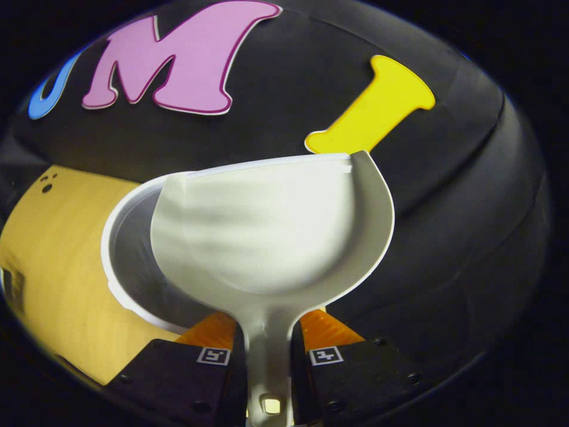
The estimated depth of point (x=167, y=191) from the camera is 15.8 centimeters.
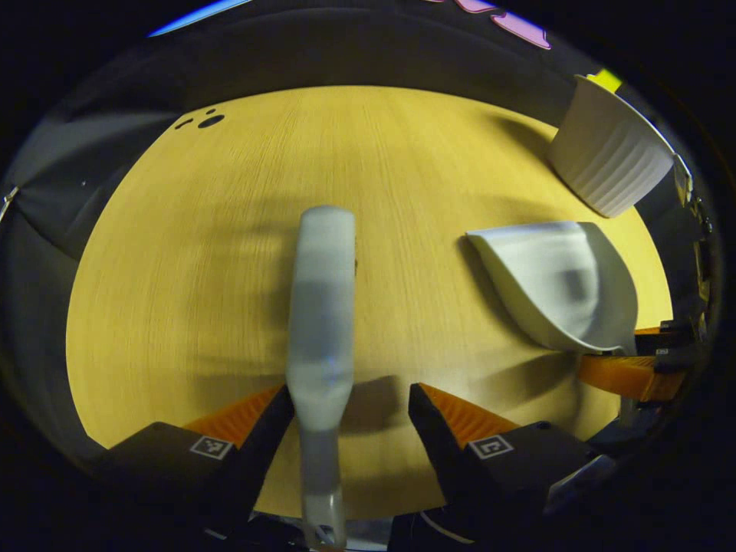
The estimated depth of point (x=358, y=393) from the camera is 15.5 centimeters.
